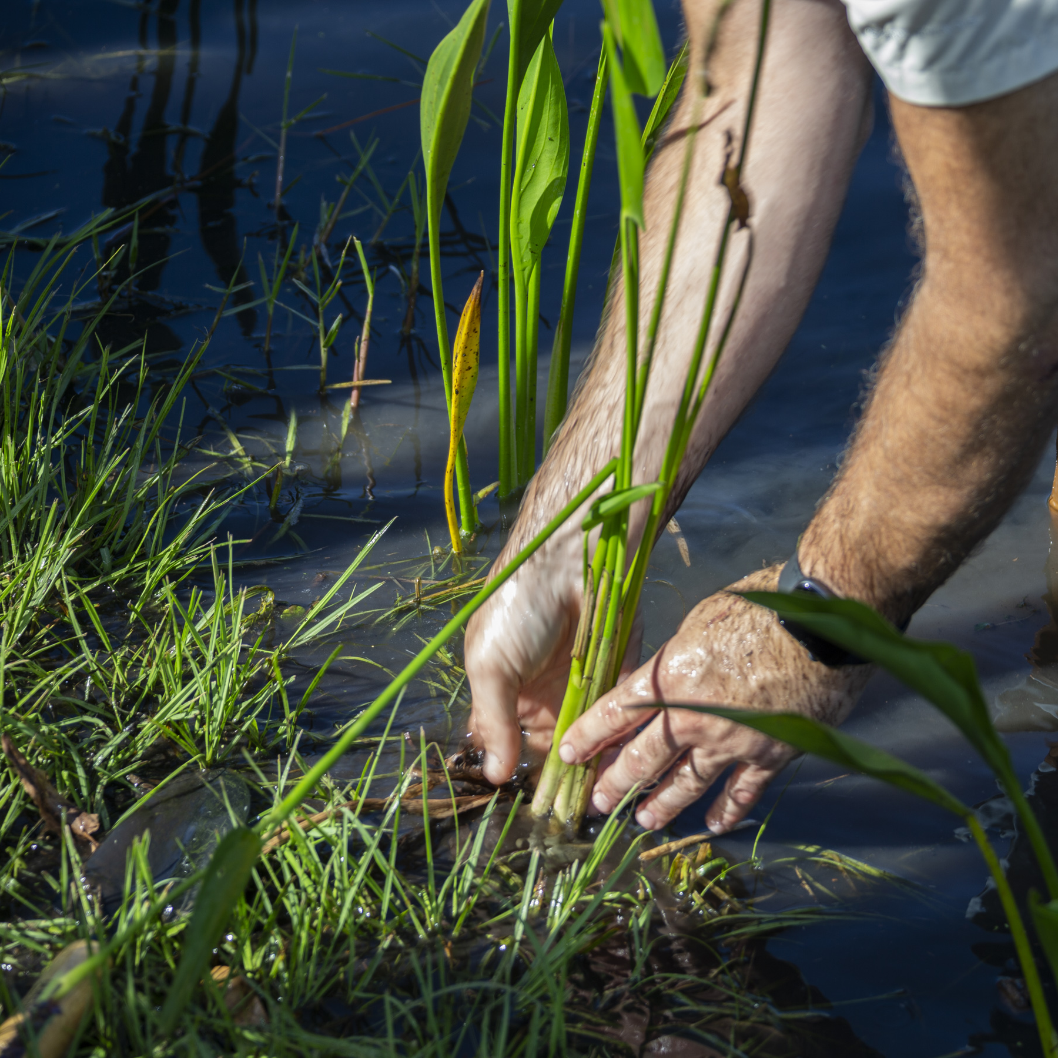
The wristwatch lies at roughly 0.86 meters from the camera.
